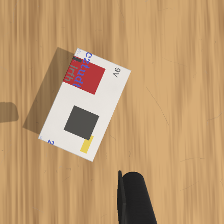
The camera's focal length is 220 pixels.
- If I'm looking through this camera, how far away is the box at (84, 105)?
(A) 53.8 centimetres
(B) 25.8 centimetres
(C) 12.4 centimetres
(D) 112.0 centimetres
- B
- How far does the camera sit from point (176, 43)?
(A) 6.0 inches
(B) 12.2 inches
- B
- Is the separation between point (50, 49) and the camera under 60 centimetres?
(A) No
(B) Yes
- B
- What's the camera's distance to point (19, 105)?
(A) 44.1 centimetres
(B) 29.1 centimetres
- B
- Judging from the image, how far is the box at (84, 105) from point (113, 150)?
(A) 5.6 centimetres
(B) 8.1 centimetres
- B
